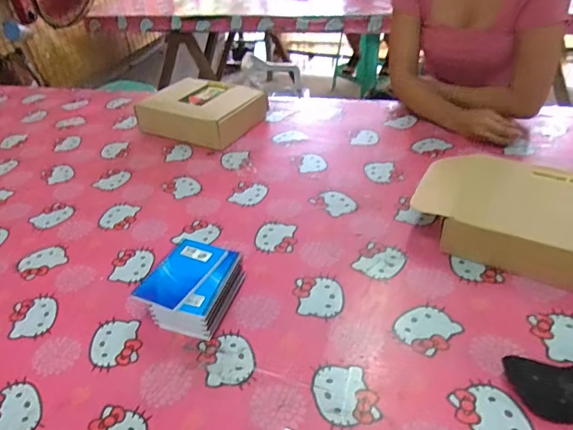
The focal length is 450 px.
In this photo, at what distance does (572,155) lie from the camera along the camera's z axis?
96.1 centimetres

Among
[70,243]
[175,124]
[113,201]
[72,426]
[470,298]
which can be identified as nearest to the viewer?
[72,426]

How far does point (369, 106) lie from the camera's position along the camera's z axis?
4.029 ft

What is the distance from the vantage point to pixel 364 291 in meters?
0.679

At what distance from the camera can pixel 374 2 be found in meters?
2.257

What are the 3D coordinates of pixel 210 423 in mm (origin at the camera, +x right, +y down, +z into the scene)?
(-92, 249, 526)

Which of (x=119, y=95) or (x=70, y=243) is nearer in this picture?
(x=70, y=243)

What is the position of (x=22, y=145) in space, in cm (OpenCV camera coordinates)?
(-71.2, -18.8, 115.8)

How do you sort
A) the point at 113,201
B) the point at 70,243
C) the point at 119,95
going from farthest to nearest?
the point at 119,95 → the point at 113,201 → the point at 70,243

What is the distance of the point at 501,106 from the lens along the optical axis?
102.6 centimetres

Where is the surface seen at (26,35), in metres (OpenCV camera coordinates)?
(-1.219, -0.835, 2.009)

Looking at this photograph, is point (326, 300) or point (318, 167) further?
point (318, 167)

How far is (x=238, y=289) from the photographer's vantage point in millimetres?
686

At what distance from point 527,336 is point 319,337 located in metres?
0.270

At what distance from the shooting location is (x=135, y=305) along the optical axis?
26.28 inches

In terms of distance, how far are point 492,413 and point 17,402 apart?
58.0cm

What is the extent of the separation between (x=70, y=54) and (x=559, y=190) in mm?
2366

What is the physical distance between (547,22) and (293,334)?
851 mm

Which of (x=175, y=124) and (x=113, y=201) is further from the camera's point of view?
(x=175, y=124)

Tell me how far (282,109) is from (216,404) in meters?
0.878

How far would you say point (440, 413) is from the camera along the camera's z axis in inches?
20.85

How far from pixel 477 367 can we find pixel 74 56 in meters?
2.484

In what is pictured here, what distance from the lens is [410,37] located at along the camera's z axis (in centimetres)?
113.8
